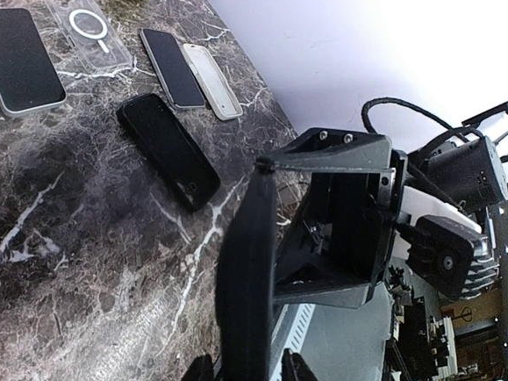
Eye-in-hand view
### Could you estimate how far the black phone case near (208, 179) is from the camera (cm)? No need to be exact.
38

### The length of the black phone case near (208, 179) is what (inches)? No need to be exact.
6

